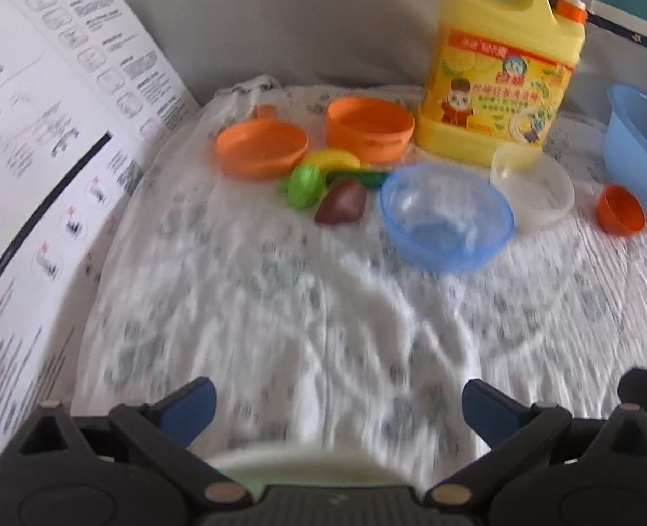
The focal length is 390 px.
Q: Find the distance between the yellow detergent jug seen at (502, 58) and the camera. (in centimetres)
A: Roughly 30.6 cm from the viewpoint.
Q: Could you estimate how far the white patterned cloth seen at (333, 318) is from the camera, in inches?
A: I'd estimate 10.5 in.
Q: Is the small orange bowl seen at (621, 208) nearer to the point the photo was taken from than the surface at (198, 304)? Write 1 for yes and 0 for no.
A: 0
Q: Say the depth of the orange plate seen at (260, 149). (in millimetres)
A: The orange plate seen at (260, 149) sits about 385 mm away.
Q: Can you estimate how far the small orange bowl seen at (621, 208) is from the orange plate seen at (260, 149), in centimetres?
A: Straight line: 41.4 cm.
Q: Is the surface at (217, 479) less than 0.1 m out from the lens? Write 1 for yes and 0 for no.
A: 1
